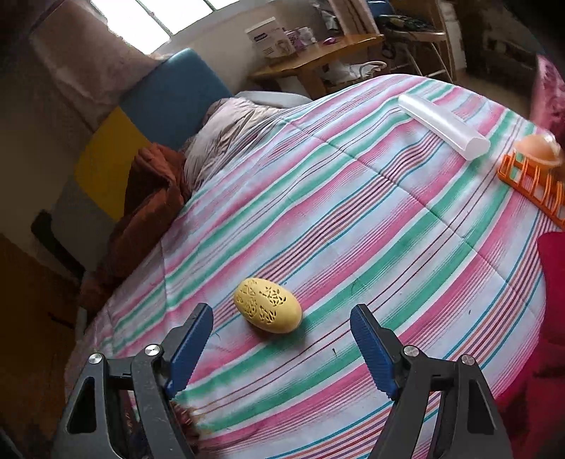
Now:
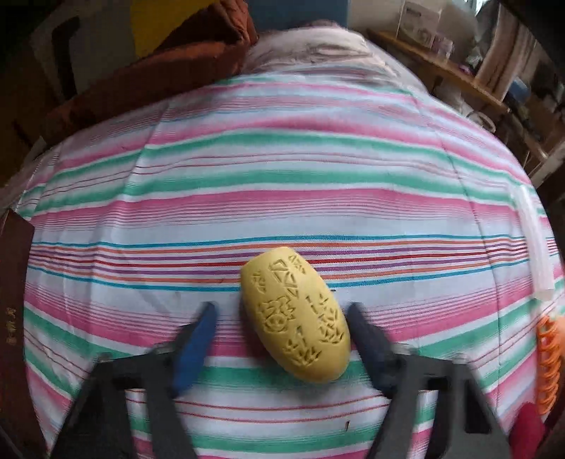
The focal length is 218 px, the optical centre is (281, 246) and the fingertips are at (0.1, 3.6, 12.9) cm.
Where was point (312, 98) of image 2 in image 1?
[233, 184]
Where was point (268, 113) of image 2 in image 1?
[216, 214]
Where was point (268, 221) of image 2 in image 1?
[242, 271]
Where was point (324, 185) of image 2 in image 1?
[260, 234]
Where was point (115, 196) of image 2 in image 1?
[165, 311]
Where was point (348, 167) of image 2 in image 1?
[266, 214]
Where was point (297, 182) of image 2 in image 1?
[247, 243]
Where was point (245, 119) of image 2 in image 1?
[207, 226]
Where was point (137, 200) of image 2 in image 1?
[178, 306]
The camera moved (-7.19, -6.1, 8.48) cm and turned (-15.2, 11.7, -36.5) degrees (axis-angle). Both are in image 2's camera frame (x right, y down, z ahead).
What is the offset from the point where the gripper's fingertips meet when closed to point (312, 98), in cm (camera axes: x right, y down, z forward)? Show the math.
In image 1: (233, 184)
Lens distortion: too large to triangulate
Depth by eye ~ 20.3 cm
Right of the camera ~ 3.6 cm
Down from the camera ~ -16.8 cm
Offset = (right, down, depth) - fingertips = (3.6, -16.8, 20.3) - (0.1, 3.6, 12.9) = (3.5, -20.4, 7.4) cm
Is that point where the fingertips would close? no
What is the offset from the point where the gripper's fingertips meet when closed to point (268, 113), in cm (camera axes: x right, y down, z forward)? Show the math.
In image 1: (216, 214)
Lens distortion: noticeable, but triangulation still works here
Without the rotation = (216, 214) rotated by (15.2, -11.7, 36.5) degrees = (216, 94)
Disparity in x = 216 - 268 = -52 px
Pixels from centre = 216 - 281 = -65 px
Depth = (focal length * move right - pixels from centre * move ahead) / disparity = (218 * (-7.19) - (-65) * 8.48) / (-52) = (-1567.42 - (-551.2)) / (-52) = -1016.22 / (-52) = 19.5 cm
Right of the camera ~ -1.3 cm
Down from the camera ~ -13.9 cm
Offset = (right, down, depth) - fingertips = (-1.3, -13.9, 19.5) - (0.1, 3.6, 12.9) = (-1.4, -17.5, 6.6) cm
Is that point where the fingertips would close? no
